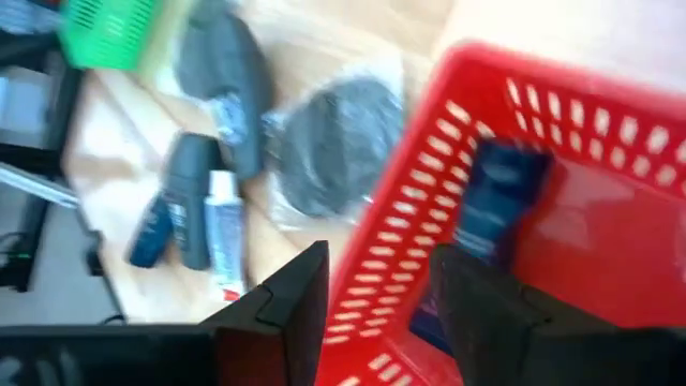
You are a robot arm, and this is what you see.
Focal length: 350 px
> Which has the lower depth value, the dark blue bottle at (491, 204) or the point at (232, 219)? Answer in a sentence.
The closer one is the dark blue bottle at (491, 204).
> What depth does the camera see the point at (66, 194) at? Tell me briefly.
Around 21.1 inches.
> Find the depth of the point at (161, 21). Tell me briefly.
Approximately 15.4 inches.
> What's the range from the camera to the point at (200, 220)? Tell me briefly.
10.2 inches from the camera.
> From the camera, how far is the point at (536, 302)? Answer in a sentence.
That's 2.6 inches.
